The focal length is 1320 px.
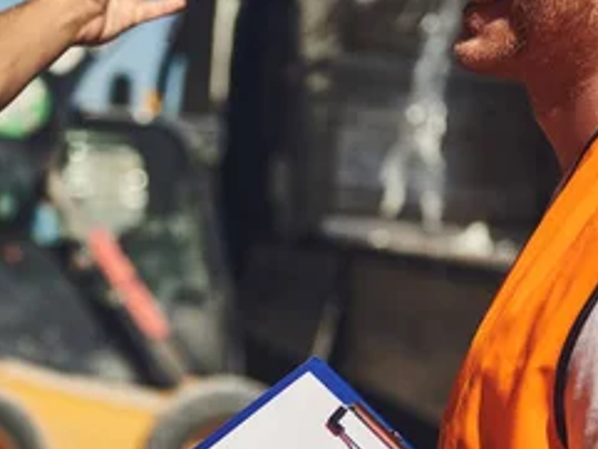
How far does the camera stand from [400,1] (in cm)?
870

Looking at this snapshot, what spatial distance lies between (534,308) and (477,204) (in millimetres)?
7361

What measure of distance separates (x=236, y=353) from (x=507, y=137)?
2.41 meters

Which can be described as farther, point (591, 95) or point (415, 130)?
point (415, 130)

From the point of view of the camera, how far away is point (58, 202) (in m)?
7.59

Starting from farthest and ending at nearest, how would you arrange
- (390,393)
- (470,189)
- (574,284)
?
(470,189), (390,393), (574,284)

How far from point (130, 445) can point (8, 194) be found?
63.2 inches

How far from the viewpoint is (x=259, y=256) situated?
10341 millimetres

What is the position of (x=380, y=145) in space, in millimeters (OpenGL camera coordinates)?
(552, 538, -8967)

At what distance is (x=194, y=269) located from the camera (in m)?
7.86

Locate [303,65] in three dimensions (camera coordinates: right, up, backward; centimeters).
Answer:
(3, 118, -980)

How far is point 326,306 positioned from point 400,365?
4.22 feet

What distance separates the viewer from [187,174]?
7.86m

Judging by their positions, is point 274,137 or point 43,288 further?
point 274,137

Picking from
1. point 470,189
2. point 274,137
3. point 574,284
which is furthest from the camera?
point 274,137

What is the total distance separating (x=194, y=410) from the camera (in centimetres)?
711

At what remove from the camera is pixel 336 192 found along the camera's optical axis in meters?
8.96

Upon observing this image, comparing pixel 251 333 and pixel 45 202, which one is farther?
pixel 251 333

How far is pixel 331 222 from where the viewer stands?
350 inches

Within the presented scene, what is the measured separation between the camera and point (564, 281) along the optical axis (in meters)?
1.50

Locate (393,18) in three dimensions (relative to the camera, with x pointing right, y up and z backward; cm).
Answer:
(62, 136, -875)

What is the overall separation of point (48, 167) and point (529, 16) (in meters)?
6.14

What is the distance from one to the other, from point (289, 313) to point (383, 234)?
1.09 meters
